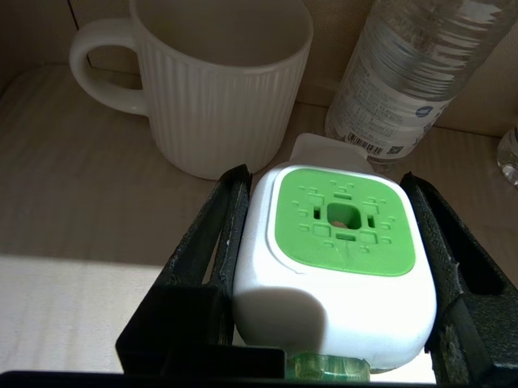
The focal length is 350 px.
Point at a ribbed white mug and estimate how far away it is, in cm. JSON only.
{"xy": [219, 96], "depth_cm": 17.5}
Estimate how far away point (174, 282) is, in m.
0.076
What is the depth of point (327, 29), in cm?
23.1
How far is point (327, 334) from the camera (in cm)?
7.4
